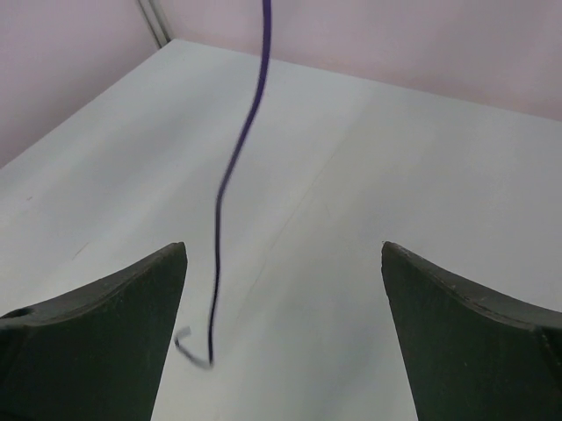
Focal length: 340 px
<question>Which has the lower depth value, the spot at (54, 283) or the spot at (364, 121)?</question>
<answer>the spot at (54, 283)</answer>
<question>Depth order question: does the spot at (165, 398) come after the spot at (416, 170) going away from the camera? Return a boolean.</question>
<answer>false</answer>
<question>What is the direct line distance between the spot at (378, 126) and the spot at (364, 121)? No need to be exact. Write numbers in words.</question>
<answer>two centimetres</answer>
